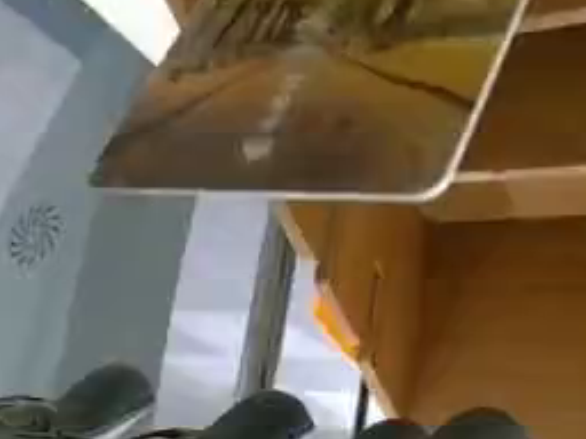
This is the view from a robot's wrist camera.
Please tell me the depth of the spot at 358,252 as seen from the camera. Report lengths in inches. Format: JSON -> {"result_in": 8.7}
How far into the scene is the spot at 433,248, counting from the camera, in inches? Format: JSON -> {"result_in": 10.2}
Range to the spot at 458,318, in inches? Format: JSON -> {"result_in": 9.7}
how far away is the spot at 374,302 from the camera in this shot
Report lengths in inches. Format: JSON -> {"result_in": 9.0}
What's the distance to the spot at 479,382 from the camera position, in inches? Format: JSON -> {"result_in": 9.3}
